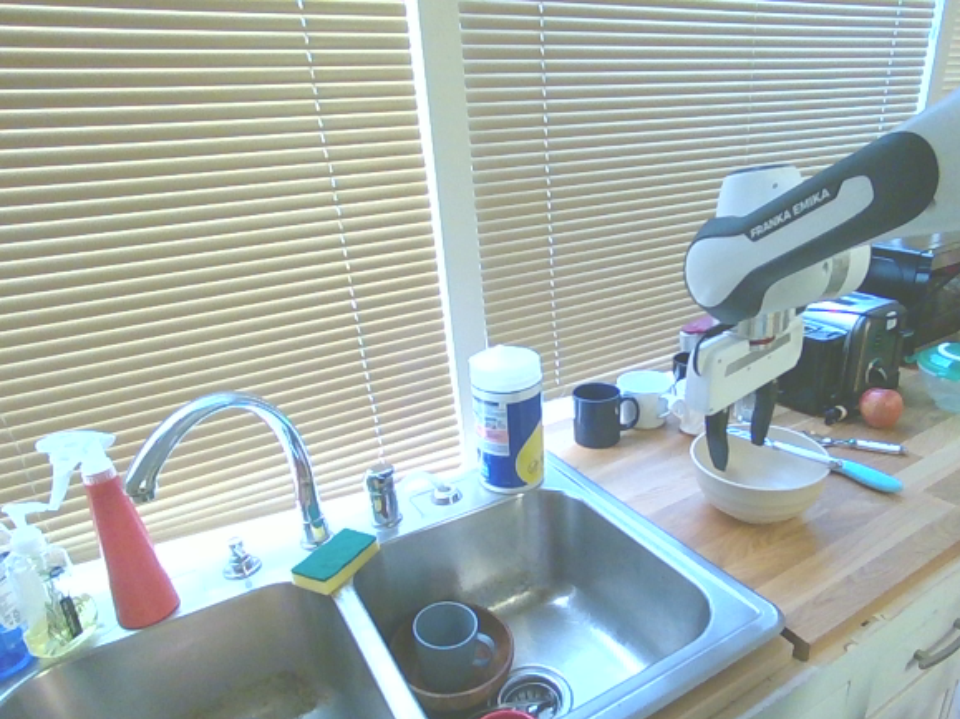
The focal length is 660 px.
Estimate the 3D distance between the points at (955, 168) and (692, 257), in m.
0.228
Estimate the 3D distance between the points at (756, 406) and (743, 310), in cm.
28.1
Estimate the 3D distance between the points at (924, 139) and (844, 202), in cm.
6.1
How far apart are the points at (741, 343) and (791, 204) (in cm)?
24.2
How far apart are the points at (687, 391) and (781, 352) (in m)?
0.152
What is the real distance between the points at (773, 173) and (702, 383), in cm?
22.4
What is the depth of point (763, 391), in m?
0.826
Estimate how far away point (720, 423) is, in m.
0.766
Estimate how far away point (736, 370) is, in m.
0.743
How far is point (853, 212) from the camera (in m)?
0.469
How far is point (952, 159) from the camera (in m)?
0.421
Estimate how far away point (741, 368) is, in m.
0.749
